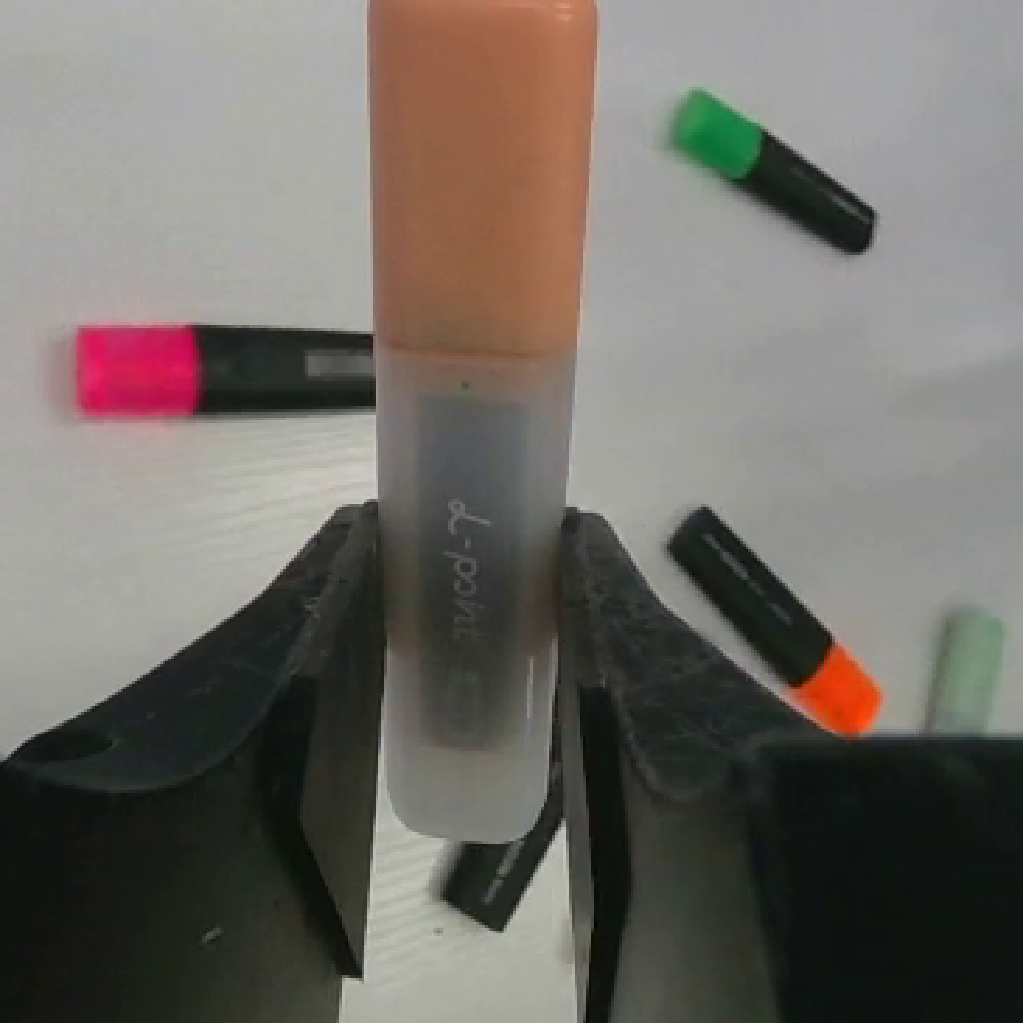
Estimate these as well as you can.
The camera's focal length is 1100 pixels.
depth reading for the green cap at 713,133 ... 17.3 inches
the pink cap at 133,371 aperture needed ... 1.3 inches
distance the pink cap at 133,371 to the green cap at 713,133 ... 9.8 inches
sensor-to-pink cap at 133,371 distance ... 12.3 inches
